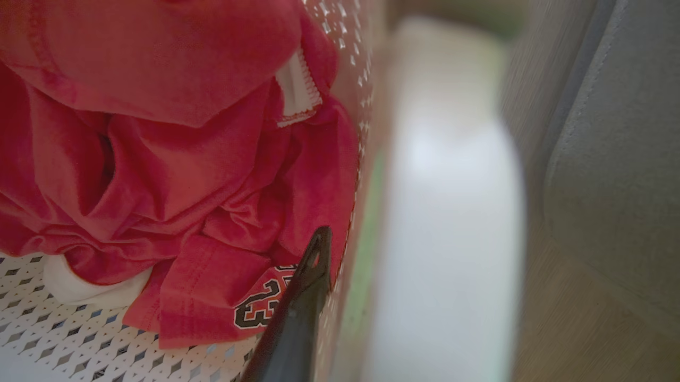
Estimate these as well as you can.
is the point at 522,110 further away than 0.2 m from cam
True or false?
true
